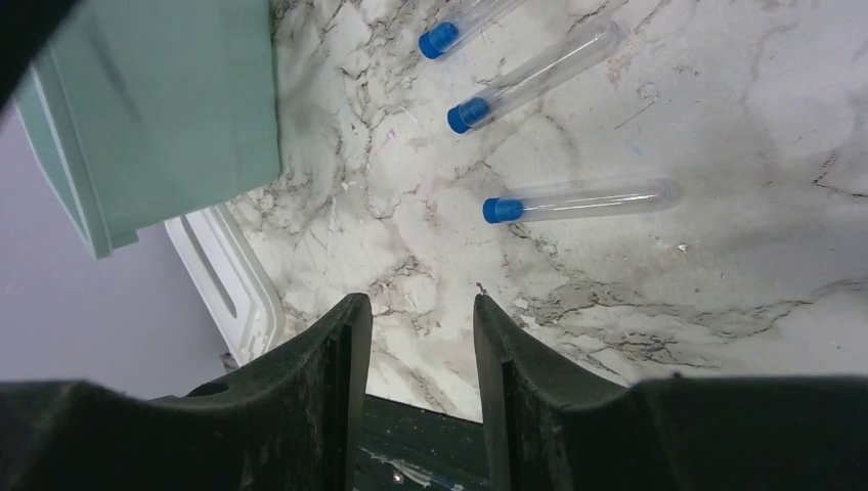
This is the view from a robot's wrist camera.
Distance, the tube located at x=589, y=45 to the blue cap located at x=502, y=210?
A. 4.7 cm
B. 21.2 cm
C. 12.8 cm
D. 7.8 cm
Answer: D
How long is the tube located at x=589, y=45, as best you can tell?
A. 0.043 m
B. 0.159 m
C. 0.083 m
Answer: C
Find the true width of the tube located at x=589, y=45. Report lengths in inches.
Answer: 0.6 in.
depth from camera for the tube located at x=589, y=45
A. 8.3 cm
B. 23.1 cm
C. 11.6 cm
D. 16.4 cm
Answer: D
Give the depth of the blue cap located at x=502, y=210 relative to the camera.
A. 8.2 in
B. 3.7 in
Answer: A
